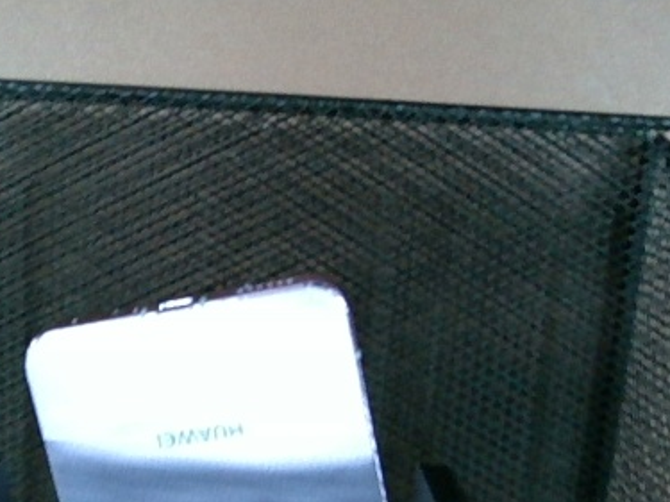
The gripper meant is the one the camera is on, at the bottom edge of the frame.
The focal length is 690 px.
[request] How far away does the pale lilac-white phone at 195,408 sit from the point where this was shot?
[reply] 151 mm from the camera.
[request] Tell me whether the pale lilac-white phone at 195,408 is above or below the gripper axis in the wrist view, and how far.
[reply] 22 mm up in the wrist view.
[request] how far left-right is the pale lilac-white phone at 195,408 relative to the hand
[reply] Just about 4 mm left.
